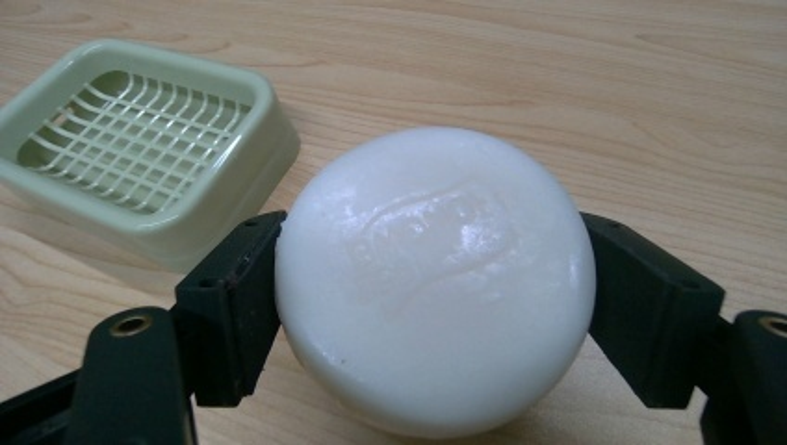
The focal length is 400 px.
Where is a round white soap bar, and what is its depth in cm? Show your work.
Position in the image: (435, 271)
Opposite edges: (324, 168), (546, 390)
Span in the image = √((546 − 324)² + (390 − 168)²) = 314 px
Real span ≈ 6.3 cm
Distance from the camera = focal length × real span ÷ span in the image = 400 × 6.3 ÷ 314 = 8.0 cm
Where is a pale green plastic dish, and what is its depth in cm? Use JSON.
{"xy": [151, 143], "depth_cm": 18.1}
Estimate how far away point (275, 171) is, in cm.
17.6
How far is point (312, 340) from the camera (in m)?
0.08
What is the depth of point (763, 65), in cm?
18.9
